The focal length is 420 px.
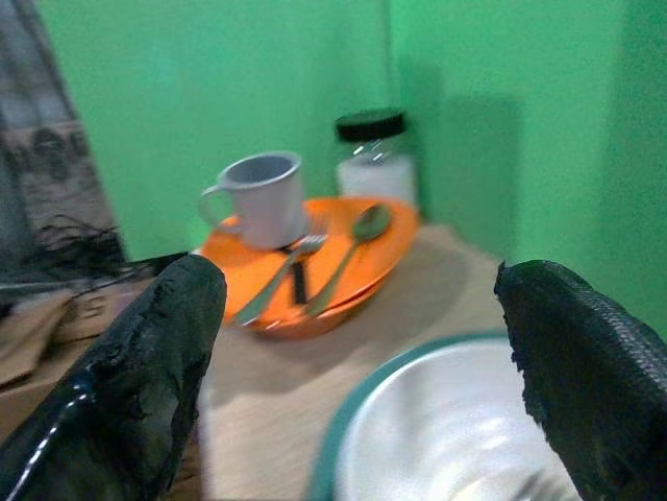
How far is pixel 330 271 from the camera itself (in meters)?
0.38

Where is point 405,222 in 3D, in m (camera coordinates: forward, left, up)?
(0.407, -0.071, 0.022)

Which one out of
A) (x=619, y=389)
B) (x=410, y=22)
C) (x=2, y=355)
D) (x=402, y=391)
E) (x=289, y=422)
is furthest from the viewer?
(x=2, y=355)

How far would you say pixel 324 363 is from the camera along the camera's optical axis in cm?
34.9

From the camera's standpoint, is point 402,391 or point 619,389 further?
point 402,391

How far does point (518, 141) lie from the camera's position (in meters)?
0.37

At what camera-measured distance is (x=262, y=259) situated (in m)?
0.42

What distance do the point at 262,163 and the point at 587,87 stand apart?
0.30 meters

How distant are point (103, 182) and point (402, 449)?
1.807 ft

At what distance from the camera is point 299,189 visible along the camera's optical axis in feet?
1.39

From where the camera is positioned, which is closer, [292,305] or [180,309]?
[180,309]

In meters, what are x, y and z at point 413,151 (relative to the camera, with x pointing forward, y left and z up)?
(0.550, -0.105, 0.122)

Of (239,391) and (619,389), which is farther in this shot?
(239,391)

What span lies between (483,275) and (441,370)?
0.712ft

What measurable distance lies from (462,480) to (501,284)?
0.548 ft

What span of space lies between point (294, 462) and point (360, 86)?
47.8 centimetres

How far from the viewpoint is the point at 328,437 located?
0.25 metres

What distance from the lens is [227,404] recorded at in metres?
0.33

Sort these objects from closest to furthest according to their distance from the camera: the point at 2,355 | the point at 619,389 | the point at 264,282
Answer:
the point at 619,389
the point at 264,282
the point at 2,355

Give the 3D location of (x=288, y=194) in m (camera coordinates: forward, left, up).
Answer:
(0.409, 0.043, 0.049)

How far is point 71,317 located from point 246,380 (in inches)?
26.72

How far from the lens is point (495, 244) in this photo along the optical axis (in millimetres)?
440

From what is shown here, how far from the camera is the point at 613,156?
290 millimetres
